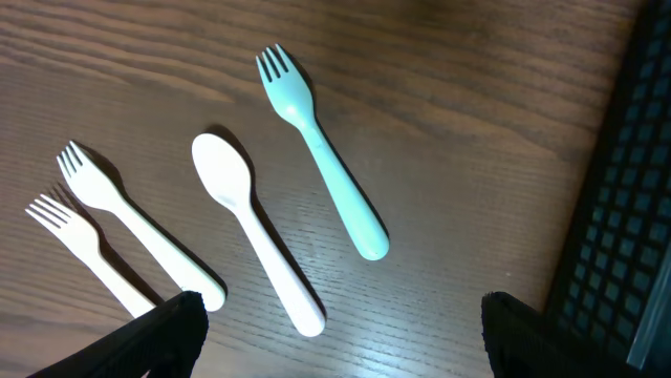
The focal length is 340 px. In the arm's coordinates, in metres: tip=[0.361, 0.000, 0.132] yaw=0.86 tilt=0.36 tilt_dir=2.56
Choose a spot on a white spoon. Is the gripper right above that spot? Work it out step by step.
White spoon: at (255, 244)
Going straight down, the gripper lands at: (347, 219)
Error right in the image ≈ -0.064 m
Error up in the image ≈ -0.019 m
Image right, in the arm's axes = (cos(yaw), sin(yaw)) = (cos(0.86), sin(0.86)) = (0.652, 0.758)
Image up, in the arm's axes = (-sin(yaw), cos(yaw)) = (-0.758, 0.652)
Move = error right × image right + error up × image up = -0.064 × (0.652, 0.758) + (-0.019) × (-0.758, 0.652) = (-0.027, -0.061) m
Goal = tip + move = (0.361, 0.000) + (-0.027, -0.061) = (0.334, -0.061) m
Distance to move = √((-0.027)² + (-0.061)²) = 0.067 m
Lined up (within 0.02 m)? 0.067 ≥ 0.02, so no
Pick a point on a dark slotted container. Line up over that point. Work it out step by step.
Dark slotted container: at (619, 231)
Going straight down, the gripper lands at: (347, 219)
Error right in the image ≈ 0.155 m
Error up in the image ≈ 0.003 m
Image right, in the arm's axes = (cos(yaw), sin(yaw)) = (cos(0.86), sin(0.86)) = (0.652, 0.758)
Image up, in the arm's axes = (-sin(yaw), cos(yaw)) = (-0.758, 0.652)
Move = error right × image right + error up × image up = 0.155 × (0.652, 0.758) + 0.003 × (-0.758, 0.652) = (0.099, 0.119) m
Goal = tip + move = (0.361, 0.000) + (0.099, 0.119) = (0.460, 0.119) m
Distance to move = √(0.099² + 0.119²) = 0.155 m
Already lined up (within 0.02 m)? 0.155 ≥ 0.02, so no
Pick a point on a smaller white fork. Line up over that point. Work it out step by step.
Smaller white fork: at (84, 252)
Going straight down, the gripper lands at: (347, 219)
Error right in the image ≈ -0.193 m
Error up in the image ≈ -0.029 m
Image right, in the arm's axes = (cos(yaw), sin(yaw)) = (cos(0.86), sin(0.86)) = (0.652, 0.758)
Image up, in the arm's axes = (-sin(yaw), cos(yaw)) = (-0.758, 0.652)
Move = error right × image right + error up × image up = -0.193 × (0.652, 0.758) + (-0.029) × (-0.758, 0.652) = (-0.104, -0.165) m
Goal = tip + move = (0.361, 0.000) + (-0.104, -0.165) = (0.257, -0.165) m
Distance to move = √((-0.104)² + (-0.165)²) = 0.195 m
Already lined up (within 0.02 m)? 0.195 ≥ 0.02, so no
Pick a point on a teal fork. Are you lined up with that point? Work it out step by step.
Teal fork: at (325, 173)
Going straight down, the gripper lands at: (347, 219)
Error right in the image ≈ -0.015 m
Error up in the image ≈ 0.032 m
Image right, in the arm's axes = (cos(yaw), sin(yaw)) = (cos(0.86), sin(0.86)) = (0.652, 0.758)
Image up, in the arm's axes = (-sin(yaw), cos(yaw)) = (-0.758, 0.652)
Move = error right × image right + error up × image up = -0.015 × (0.652, 0.758) + 0.032 × (-0.758, 0.652) = (-0.034, 0.009) m
Goal = tip + move = (0.361, 0.000) + (-0.034, 0.009) = (0.327, 0.009) m
Distance to move = √((-0.034)² + 0.009²) = 0.035 m
Lined up (within 0.02 m)? 0.035 ≥ 0.02, so no
